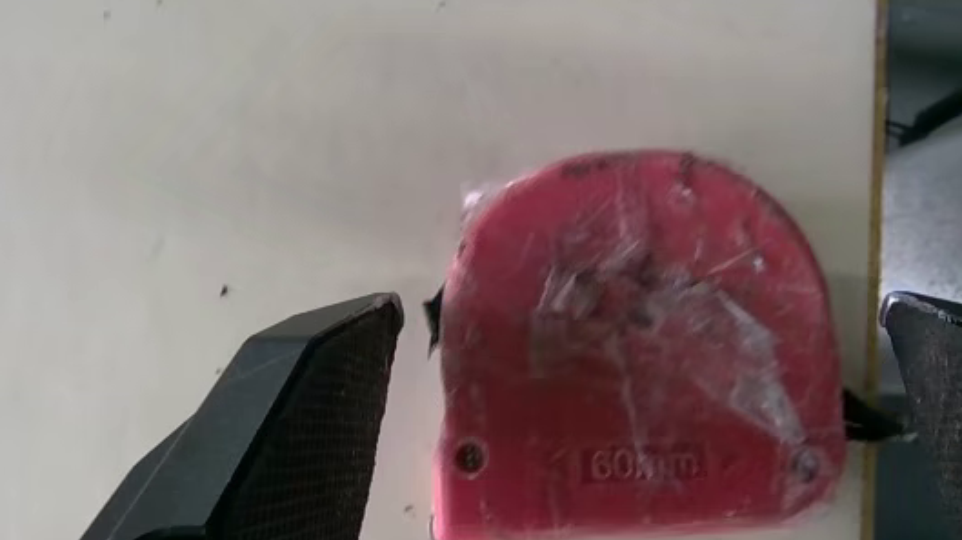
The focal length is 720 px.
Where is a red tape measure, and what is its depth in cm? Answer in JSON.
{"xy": [633, 342], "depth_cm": 9.6}
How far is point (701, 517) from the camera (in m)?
0.090
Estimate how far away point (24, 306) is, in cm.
11.9
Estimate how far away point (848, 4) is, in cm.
13.9
